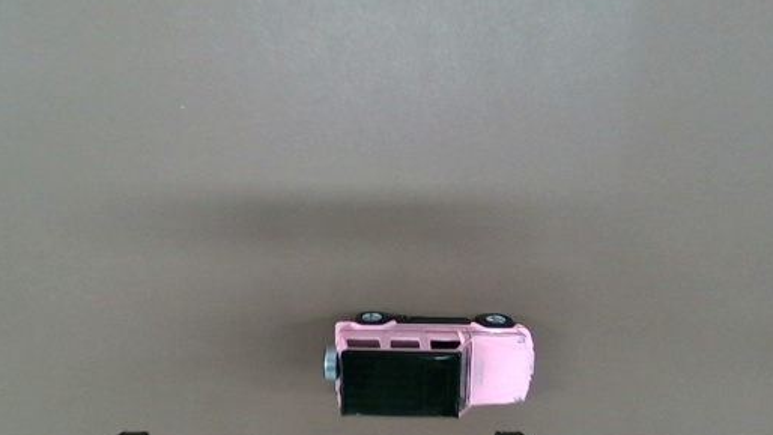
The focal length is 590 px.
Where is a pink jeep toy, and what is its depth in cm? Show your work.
Position in the image: (391, 363)
Edges: (324, 363), (533, 366)
Size in pixels = √((533 − 324)² + (366 − 363)²) = 209 px
Actual size ≈ 12.6 cm
Depth = focal length × actual size ÷ size in pixels = 590 × 12.6 ÷ 209 = 35.6 cm
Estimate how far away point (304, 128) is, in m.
0.350
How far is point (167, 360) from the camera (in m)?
0.387
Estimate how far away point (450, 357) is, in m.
0.335
